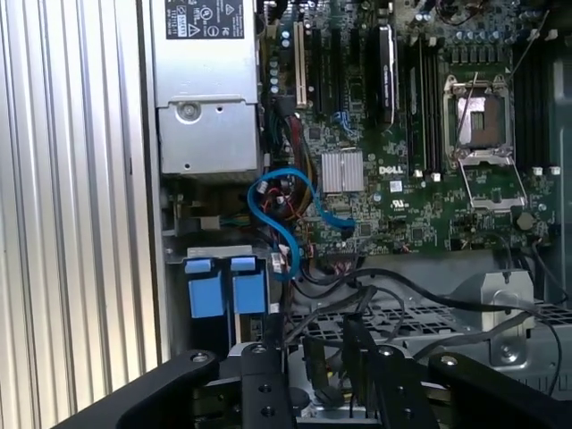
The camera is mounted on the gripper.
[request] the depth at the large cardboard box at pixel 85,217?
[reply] I can't answer that: there isn't a large cardboard box in the photo.
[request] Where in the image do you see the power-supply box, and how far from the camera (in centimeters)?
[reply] 209,116, 23.0 cm
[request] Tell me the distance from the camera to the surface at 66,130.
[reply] 38.1 cm
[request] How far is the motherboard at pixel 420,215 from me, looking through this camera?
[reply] 38.9 cm
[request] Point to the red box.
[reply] I can't spot any red box.
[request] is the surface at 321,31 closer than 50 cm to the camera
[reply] yep
